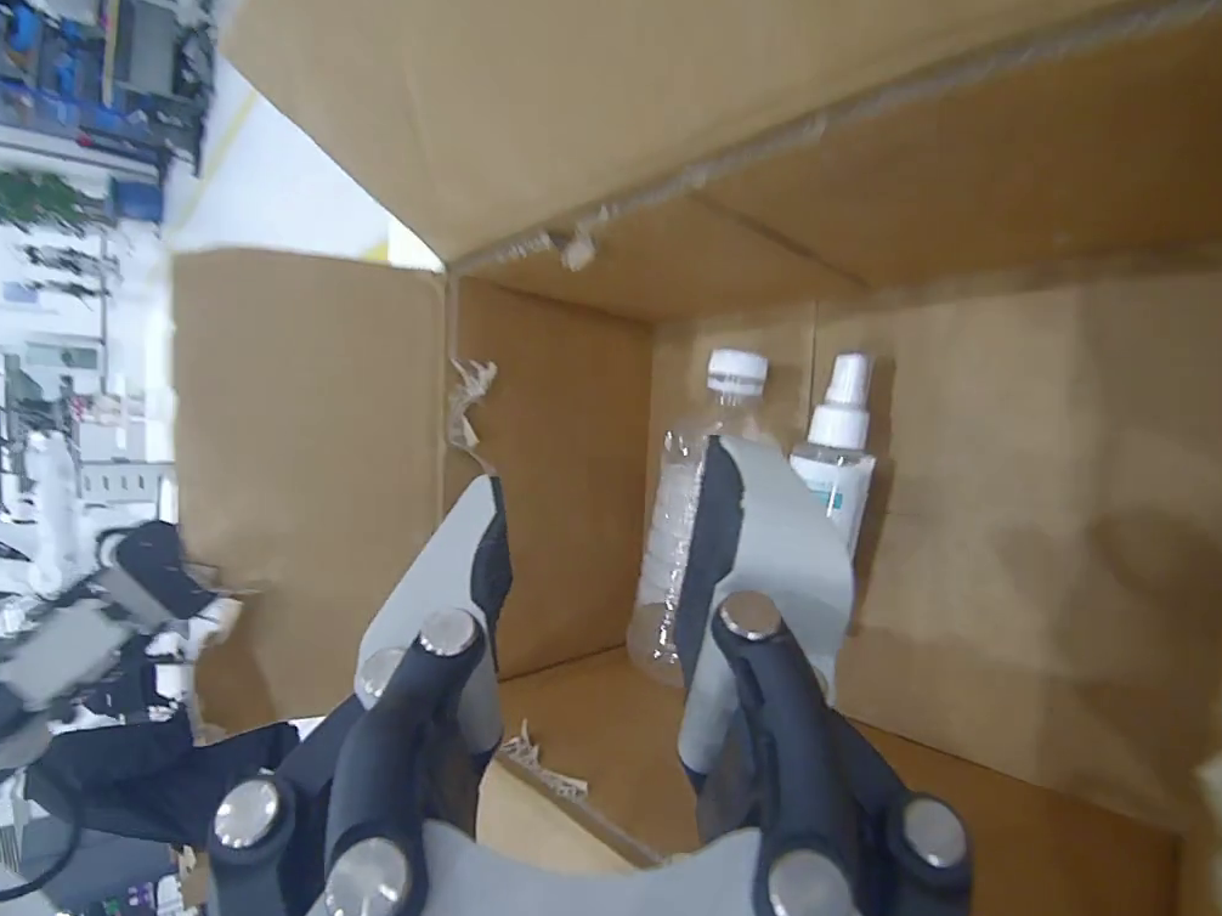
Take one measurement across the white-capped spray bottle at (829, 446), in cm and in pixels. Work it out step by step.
Actual span ≈ 3.5 cm
Edge pixels: (805, 441), (874, 457)
Apparent span = √((874 − 805)² + (457 − 441)²) = 71 px
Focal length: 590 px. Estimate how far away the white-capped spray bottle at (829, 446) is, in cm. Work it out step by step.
Distance = focal length × actual span / apparent span = 590 × 3.5 / 71 = 29.1 cm
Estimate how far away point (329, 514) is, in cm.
28.1
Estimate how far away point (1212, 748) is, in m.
0.194
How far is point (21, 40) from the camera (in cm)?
324.8
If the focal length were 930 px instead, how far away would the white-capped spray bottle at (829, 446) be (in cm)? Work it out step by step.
Distance = focal length × actual span / apparent span = 930 × 3.5 / 71 = 45.8 cm
